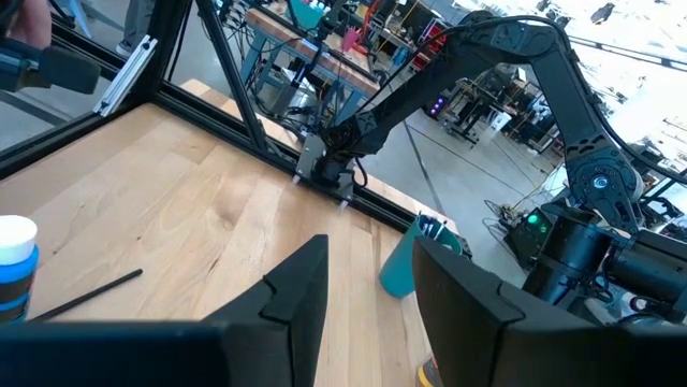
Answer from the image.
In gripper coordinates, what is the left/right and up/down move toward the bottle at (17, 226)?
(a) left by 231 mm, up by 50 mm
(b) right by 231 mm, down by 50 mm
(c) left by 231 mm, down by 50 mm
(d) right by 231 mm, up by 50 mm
c
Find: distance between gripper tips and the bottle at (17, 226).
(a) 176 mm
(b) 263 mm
b
